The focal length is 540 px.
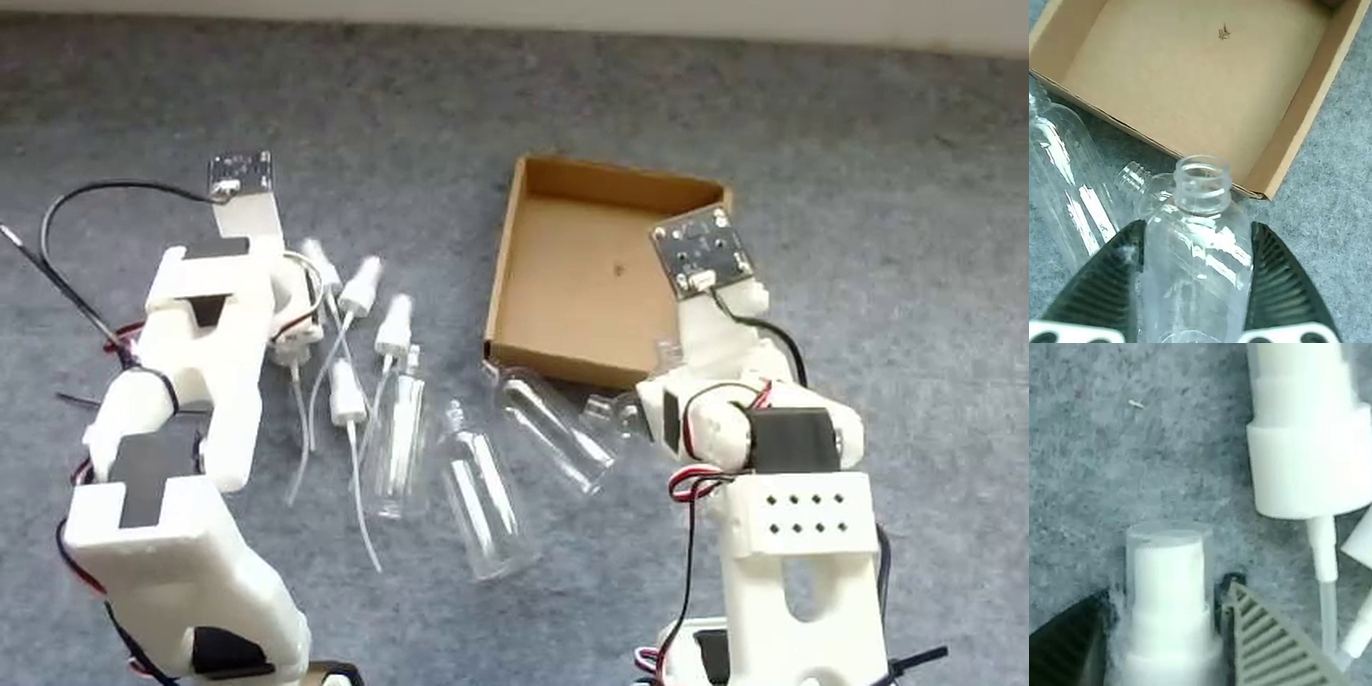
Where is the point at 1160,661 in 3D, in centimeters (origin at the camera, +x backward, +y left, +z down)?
(-10.7, 0.8, 2.9)

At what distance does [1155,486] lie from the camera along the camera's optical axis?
0.114 m

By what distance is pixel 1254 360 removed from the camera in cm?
10.0

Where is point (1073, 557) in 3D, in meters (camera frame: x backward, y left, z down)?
(-0.116, 0.028, 0.009)

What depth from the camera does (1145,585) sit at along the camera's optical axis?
106 millimetres

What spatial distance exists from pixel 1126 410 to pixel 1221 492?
26mm

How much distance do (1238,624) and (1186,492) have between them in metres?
0.029

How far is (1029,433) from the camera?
0.110 meters

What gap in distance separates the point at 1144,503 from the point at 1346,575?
4.6 cm

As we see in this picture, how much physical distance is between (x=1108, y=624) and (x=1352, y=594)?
0.175 ft

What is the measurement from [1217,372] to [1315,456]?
29mm

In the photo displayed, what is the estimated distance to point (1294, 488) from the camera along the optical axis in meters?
0.096

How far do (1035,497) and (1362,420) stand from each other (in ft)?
0.216

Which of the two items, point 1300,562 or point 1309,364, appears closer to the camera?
point 1309,364

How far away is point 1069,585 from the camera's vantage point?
0.386 ft

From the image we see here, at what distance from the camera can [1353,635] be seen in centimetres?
11.5

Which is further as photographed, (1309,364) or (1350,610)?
(1350,610)

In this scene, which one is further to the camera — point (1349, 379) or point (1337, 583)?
point (1337, 583)

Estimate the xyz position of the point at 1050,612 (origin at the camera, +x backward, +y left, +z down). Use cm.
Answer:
(-11.9, 3.4, 2.2)

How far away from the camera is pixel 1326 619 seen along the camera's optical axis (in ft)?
0.401

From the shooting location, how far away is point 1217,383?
11.0 centimetres
